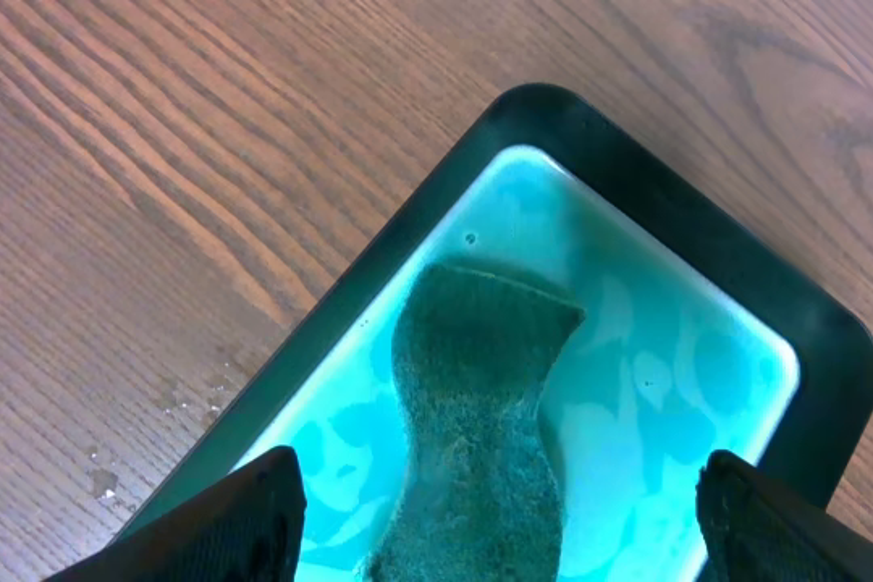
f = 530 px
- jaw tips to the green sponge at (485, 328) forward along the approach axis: 0.090 m
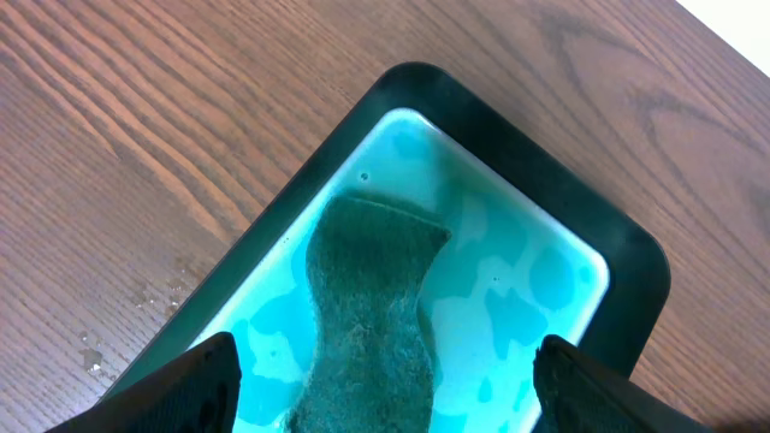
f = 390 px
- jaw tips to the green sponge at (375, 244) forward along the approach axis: 0.091 m
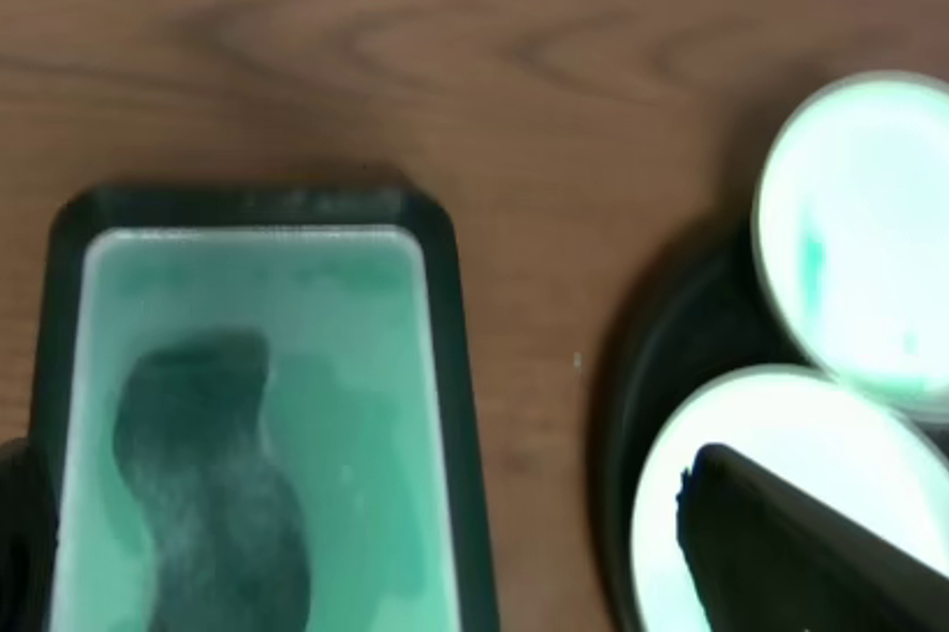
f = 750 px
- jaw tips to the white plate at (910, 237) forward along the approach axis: 0.301 m
